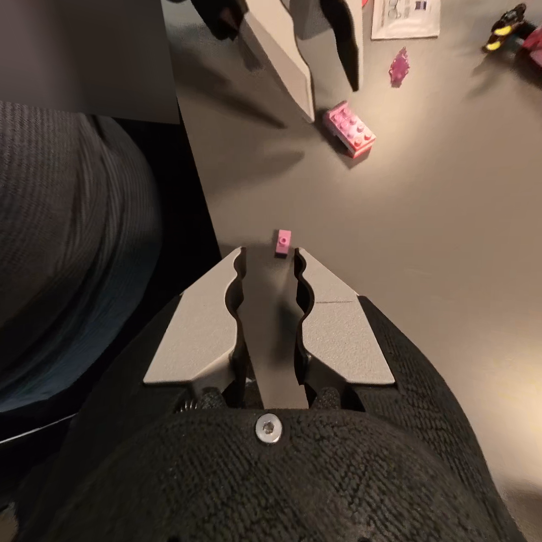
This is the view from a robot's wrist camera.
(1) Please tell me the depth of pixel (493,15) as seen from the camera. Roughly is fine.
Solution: approx. 0.17 metres
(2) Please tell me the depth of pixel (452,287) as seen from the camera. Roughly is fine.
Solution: approx. 0.14 metres
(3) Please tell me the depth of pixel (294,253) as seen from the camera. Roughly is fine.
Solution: approx. 0.16 metres
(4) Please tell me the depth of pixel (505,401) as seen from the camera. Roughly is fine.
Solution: approx. 0.12 metres
